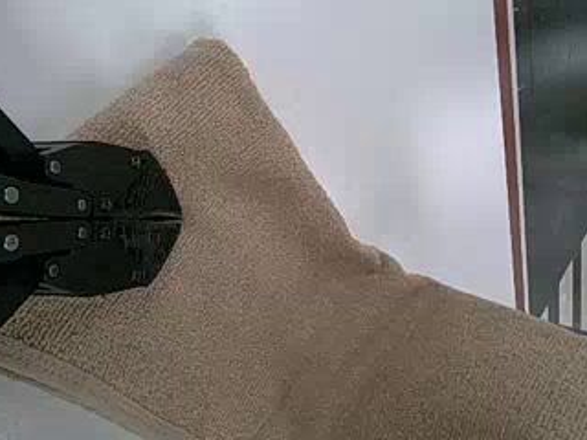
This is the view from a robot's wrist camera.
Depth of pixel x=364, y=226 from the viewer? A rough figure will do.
Roughly 32 centimetres.
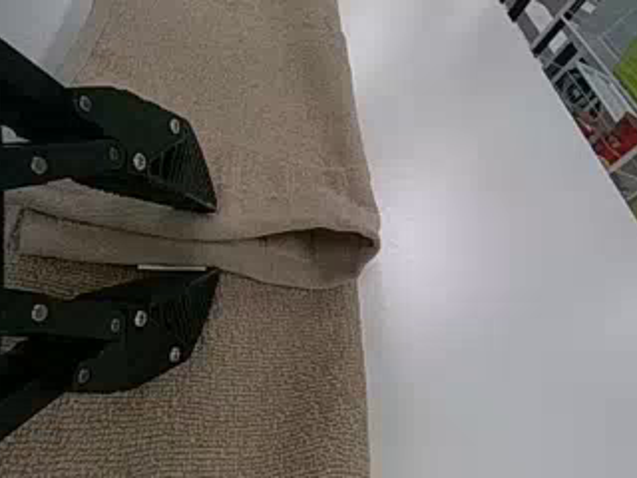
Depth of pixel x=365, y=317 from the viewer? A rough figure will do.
Roughly 25 centimetres.
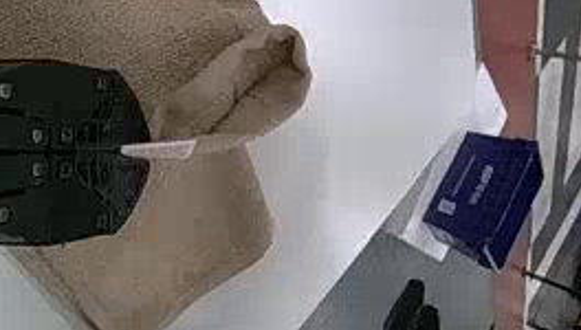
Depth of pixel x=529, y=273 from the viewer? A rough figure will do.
Roughly 507 centimetres.
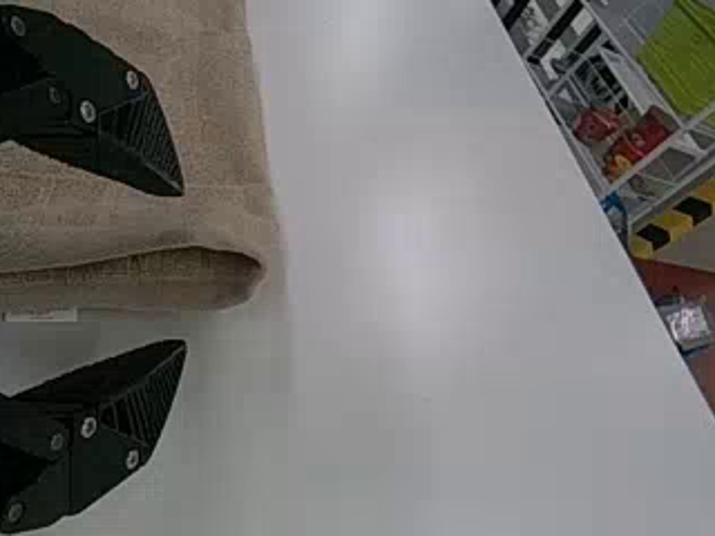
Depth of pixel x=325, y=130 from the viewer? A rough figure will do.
Roughly 39 centimetres.
